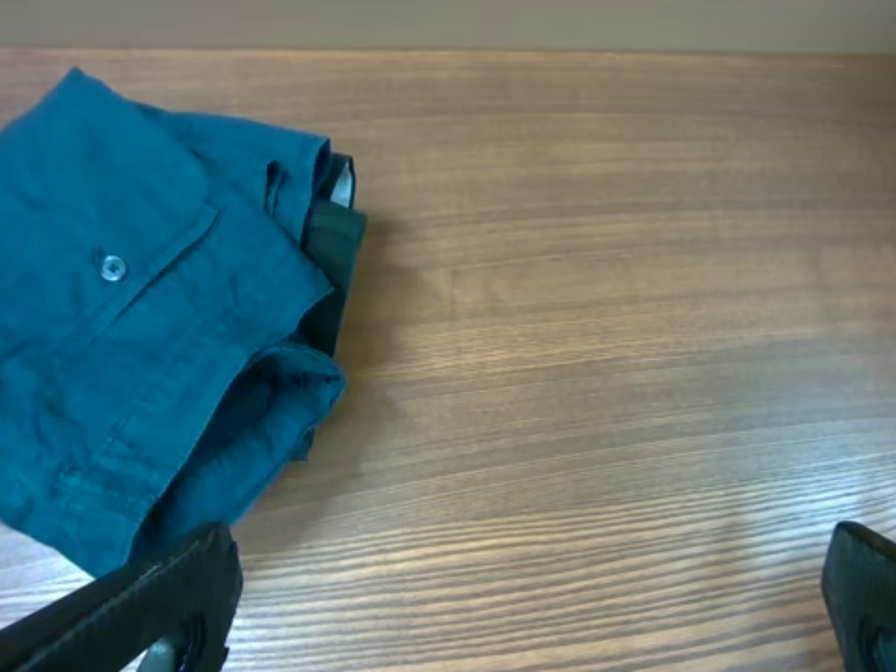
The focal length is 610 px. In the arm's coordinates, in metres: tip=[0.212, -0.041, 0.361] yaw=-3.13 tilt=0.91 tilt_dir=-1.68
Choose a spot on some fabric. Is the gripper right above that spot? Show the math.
Fabric: at (139, 389)
Where the gripper would land: (453, 608)
Gap right in the image: about -0.190 m
Gap up in the image: about 0.108 m
Image right, in the arm's axes = (cos(yaw), sin(yaw)) = (cos(-3.13), sin(-3.13)) = (-1.000, -0.012)
Image up, in the arm's axes = (-sin(yaw), cos(yaw)) = (0.012, -1.000)
Move = gap right * image right + gap up * image up = -0.190 * (-1.000, -0.012) + 0.108 * (0.012, -1.000) = (0.191, -0.106) m
Target = tip + move = (0.212, -0.041) + (0.191, -0.106) = (0.403, -0.147) m
Distance to move = sqrt(0.191^2 + (-0.106)^2) = 0.218 m
Lined up (within 0.02 m)? 0.218 >= 0.02, so no
